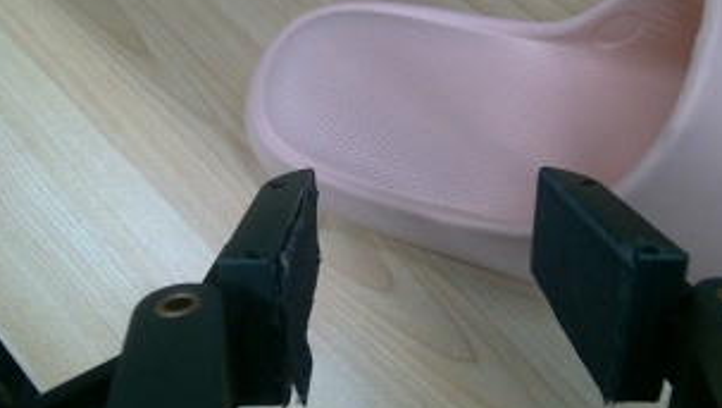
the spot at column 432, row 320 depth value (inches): 8
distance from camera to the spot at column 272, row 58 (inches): 8
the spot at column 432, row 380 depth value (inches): 7
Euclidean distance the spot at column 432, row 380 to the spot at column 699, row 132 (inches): 5
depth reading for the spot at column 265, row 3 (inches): 9
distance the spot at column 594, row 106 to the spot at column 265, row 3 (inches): 6
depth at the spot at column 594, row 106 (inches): 7
